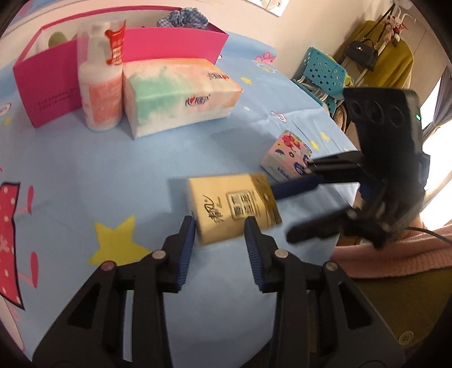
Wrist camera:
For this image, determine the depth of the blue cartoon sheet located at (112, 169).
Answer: 0.135 m
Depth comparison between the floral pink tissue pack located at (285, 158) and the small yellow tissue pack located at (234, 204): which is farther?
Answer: The floral pink tissue pack
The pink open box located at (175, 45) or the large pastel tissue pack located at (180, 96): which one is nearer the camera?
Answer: The large pastel tissue pack
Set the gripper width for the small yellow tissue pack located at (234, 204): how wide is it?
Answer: 0.049 m
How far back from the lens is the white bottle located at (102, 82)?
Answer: 0.107 m
